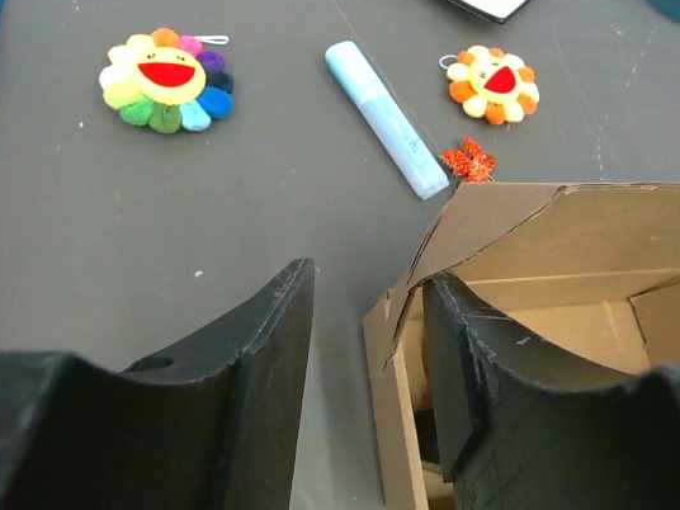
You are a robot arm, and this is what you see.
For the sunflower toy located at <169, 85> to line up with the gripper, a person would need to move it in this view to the right.
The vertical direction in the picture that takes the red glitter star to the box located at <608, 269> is down.
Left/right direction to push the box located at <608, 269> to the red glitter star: left.
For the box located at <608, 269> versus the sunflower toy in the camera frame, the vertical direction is down.
